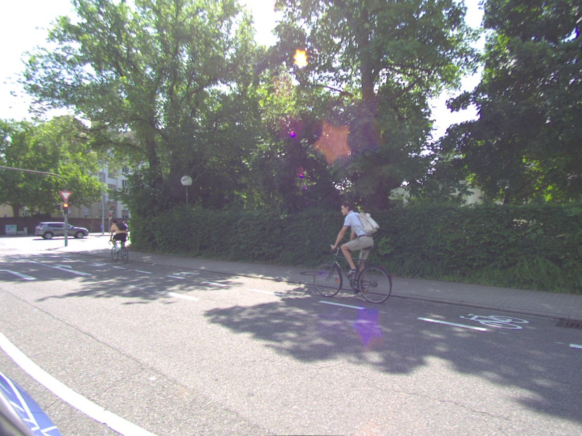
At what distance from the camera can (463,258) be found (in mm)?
8771

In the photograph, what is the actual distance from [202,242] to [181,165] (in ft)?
20.6

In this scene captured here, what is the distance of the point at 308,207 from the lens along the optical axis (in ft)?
45.6

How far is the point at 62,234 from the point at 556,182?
137 ft

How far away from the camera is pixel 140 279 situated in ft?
34.5

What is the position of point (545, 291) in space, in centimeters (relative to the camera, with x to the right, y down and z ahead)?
(537, 151, 742)

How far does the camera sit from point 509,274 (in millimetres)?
8061

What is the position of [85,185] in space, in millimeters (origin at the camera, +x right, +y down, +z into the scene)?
(-30561, -4678, 55578)

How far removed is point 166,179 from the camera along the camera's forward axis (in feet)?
66.4

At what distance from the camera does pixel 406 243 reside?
981 cm

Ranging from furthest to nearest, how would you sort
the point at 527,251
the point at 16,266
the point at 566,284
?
the point at 16,266 → the point at 527,251 → the point at 566,284

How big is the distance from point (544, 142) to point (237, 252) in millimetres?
10971

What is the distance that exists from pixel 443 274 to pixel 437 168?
3.26 metres

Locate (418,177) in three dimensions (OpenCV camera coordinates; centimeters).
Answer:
(347, -108, 975)

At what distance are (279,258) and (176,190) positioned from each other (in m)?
9.48

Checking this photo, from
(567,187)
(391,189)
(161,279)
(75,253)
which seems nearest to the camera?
(161,279)

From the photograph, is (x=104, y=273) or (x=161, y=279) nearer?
(x=161, y=279)

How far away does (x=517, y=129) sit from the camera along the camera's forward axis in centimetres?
989

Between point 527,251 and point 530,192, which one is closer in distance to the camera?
point 527,251

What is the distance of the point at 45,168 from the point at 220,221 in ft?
183

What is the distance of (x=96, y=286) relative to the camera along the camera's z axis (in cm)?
917

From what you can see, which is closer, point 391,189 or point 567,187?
point 391,189

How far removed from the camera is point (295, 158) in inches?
507
